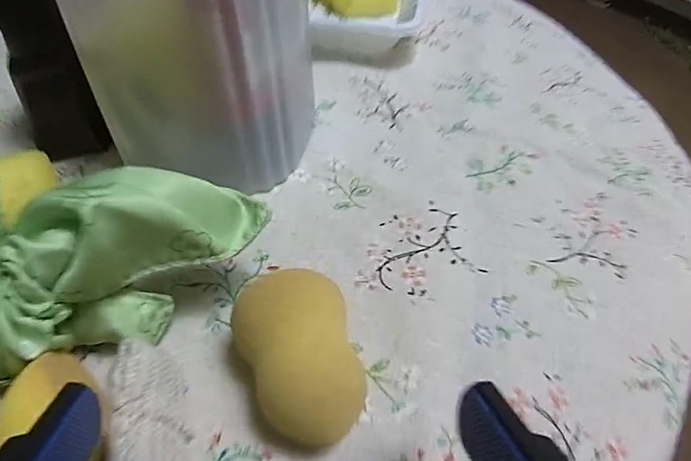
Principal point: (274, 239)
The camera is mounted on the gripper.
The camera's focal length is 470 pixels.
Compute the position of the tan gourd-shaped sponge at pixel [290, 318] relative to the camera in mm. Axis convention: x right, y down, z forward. (4, 18, 143)
